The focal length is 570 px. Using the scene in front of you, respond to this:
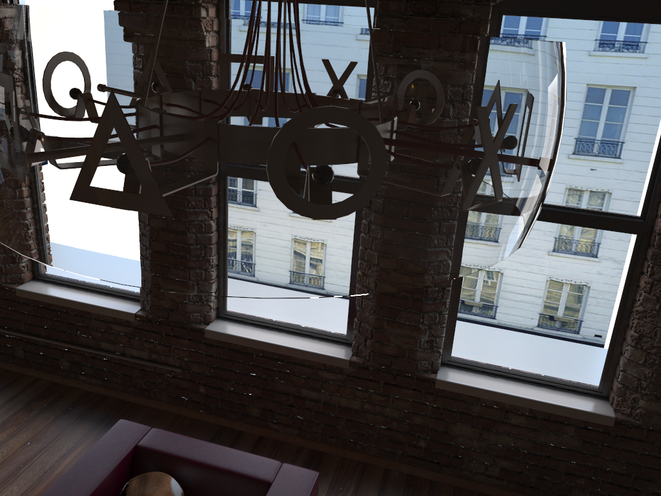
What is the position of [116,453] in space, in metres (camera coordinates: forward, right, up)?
(2.68, -1.00, -1.09)

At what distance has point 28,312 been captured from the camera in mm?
4038

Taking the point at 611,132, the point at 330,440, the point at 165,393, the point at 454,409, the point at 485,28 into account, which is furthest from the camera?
the point at 165,393

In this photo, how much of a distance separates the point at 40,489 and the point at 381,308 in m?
2.16

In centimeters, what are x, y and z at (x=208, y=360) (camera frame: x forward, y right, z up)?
(371, -79, -90)

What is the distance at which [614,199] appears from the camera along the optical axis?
2919 mm

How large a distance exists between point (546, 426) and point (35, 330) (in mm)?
3440

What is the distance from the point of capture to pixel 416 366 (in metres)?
3.31

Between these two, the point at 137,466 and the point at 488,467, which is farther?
the point at 488,467

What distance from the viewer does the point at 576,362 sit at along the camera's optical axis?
126 inches

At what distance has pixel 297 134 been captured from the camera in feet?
1.51

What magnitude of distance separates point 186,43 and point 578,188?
2866mm

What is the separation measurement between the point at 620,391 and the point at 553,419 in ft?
1.24

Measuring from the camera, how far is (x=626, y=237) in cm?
293

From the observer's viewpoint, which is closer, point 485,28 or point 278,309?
point 485,28

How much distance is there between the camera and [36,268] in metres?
4.11

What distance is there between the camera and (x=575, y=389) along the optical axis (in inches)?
127

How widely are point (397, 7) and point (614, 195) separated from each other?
1.45m

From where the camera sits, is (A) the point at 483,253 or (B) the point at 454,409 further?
(B) the point at 454,409

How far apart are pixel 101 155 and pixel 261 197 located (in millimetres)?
137

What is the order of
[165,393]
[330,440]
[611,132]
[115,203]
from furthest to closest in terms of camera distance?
[165,393]
[330,440]
[611,132]
[115,203]

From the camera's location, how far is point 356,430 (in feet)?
11.6

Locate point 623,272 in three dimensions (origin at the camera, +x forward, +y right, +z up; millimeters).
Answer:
(2986, 1529, -264)
